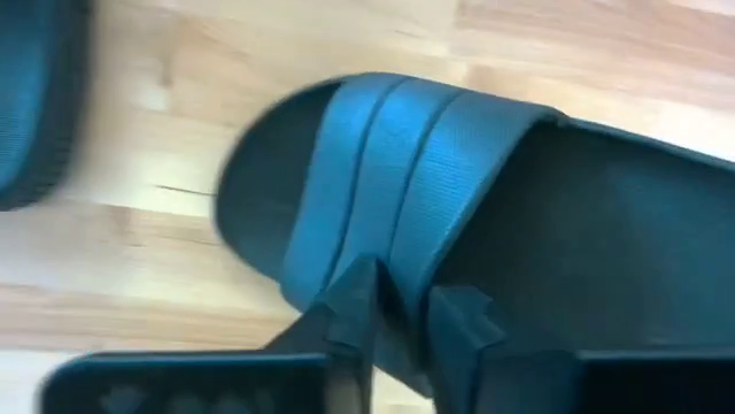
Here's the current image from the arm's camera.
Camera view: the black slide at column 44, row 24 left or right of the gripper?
left
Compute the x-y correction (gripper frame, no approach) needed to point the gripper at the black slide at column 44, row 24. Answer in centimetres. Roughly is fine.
13 centimetres left, then 7 centimetres up
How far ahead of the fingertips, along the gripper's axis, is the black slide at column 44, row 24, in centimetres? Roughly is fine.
5 centimetres
